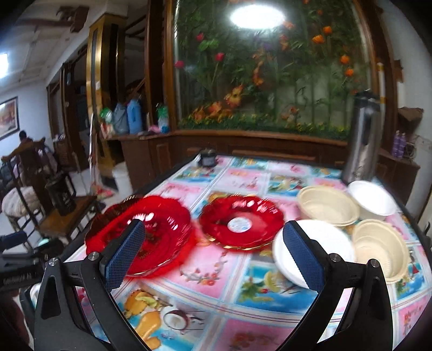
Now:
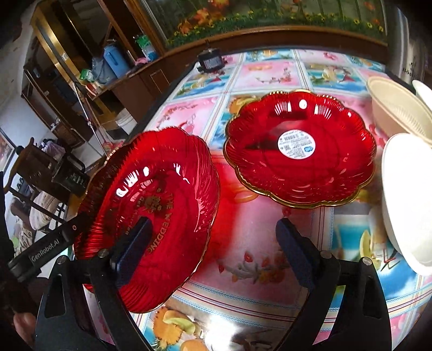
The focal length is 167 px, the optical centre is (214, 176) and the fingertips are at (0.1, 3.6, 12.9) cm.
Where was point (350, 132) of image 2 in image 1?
[273, 221]
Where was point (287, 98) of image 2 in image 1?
[243, 199]
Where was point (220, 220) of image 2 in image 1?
[185, 251]
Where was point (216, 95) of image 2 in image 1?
[203, 188]
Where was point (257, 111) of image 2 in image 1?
[222, 204]
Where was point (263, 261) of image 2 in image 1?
[205, 274]
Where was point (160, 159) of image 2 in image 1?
[160, 213]
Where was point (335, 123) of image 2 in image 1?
[266, 216]
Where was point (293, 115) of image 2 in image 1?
[243, 209]
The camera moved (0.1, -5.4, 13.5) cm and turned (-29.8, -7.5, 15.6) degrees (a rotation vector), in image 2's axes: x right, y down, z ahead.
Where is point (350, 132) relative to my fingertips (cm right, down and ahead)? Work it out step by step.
In image 1: (273, 221)
Lens distortion: too large to triangulate
Depth by eye ≈ 13.1 cm
Right of the camera ≈ 14.8 cm
Down from the camera ≈ -4.7 cm
From the fingertips = (right, down, depth) - fingertips = (14.8, -4.7, 13.1) - (0.1, 3.6, 12.9) = (14.7, -8.3, 0.2) cm
Would the fingertips close on that exact spot? no
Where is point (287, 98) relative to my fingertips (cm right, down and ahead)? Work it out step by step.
In image 1: (243, 199)
Lens distortion: too large to triangulate
Depth by eye ≈ 17.2 cm
Right of the camera ≈ 9.0 cm
Down from the camera ≈ -9.5 cm
From the fingertips = (right, down, depth) - fingertips = (9.0, -9.5, 17.2) - (0.1, 3.6, 12.9) = (8.9, -13.1, 4.3) cm
Would the fingertips close on that exact spot? no
